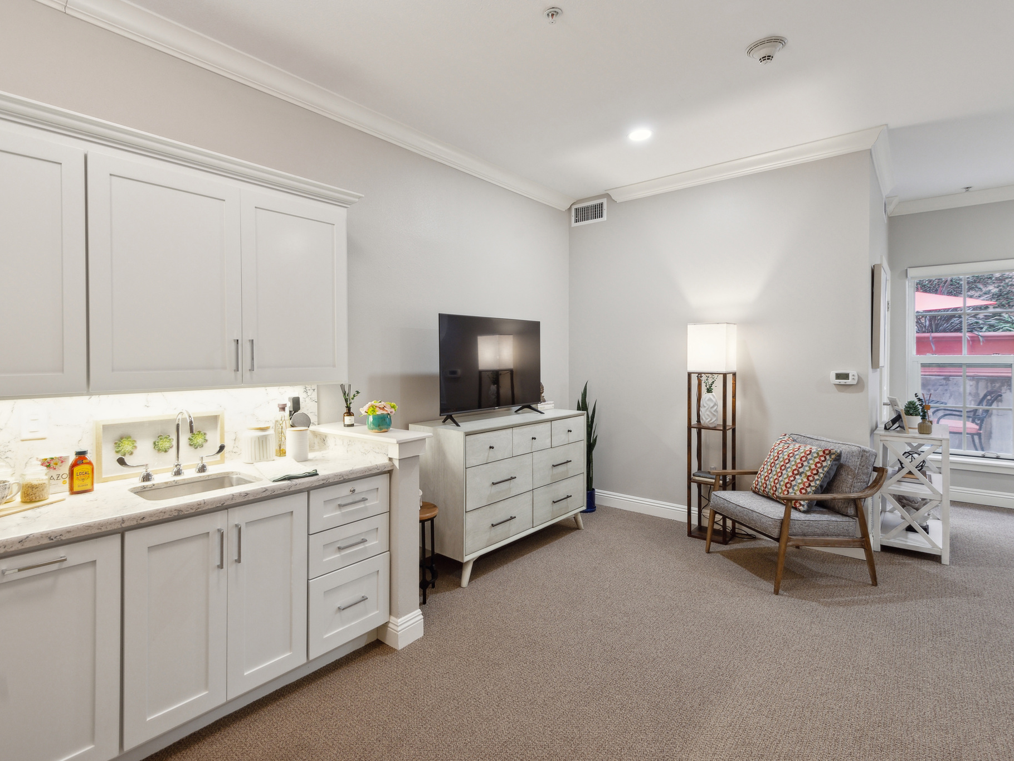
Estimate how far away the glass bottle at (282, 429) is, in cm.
255.7
